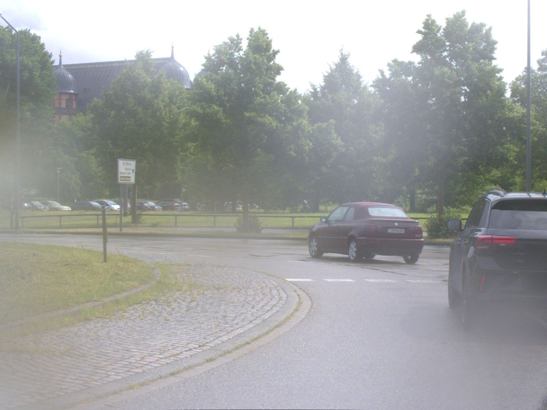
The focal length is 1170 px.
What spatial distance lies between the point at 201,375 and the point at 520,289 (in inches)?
169

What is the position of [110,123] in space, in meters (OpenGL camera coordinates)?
(-9.35, 4.63, -66.93)

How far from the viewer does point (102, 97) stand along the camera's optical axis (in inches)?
2583

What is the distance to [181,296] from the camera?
1512 centimetres

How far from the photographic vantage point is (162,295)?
49.3 feet

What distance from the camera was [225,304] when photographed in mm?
14529

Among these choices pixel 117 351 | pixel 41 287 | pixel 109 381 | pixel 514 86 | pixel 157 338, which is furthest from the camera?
pixel 514 86

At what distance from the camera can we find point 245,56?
176 ft

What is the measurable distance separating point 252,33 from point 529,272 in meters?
42.9

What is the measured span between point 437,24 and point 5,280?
33732mm

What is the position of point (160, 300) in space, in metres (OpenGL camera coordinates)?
(-1.38, -1.15, -14.30)

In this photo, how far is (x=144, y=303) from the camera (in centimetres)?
1411

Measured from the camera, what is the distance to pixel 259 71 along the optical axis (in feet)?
172

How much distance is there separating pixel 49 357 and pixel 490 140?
39735 mm

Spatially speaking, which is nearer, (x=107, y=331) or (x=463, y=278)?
(x=107, y=331)

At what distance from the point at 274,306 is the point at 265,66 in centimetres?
3872

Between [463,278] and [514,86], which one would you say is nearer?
[463,278]

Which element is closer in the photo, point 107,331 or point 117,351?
point 117,351

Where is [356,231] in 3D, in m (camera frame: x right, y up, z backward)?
(1.93, -0.62, -27.19)

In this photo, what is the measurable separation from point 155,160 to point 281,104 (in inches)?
533

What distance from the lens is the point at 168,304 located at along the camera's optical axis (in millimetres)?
14172

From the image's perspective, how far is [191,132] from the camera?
54.0 meters

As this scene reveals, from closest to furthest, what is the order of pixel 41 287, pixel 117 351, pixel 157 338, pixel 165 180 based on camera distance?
pixel 117 351 < pixel 157 338 < pixel 41 287 < pixel 165 180
